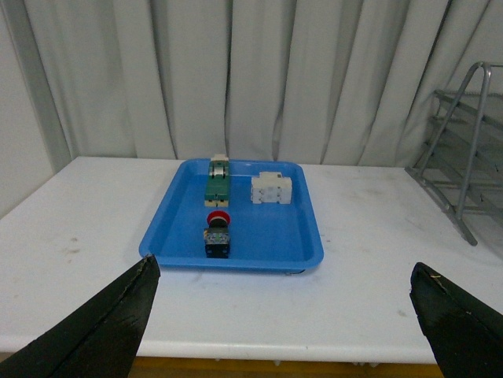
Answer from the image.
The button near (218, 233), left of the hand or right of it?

Left

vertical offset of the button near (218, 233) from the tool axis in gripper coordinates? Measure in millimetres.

Down by 216 mm

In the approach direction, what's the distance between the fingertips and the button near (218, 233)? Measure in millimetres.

Roughly 299 mm

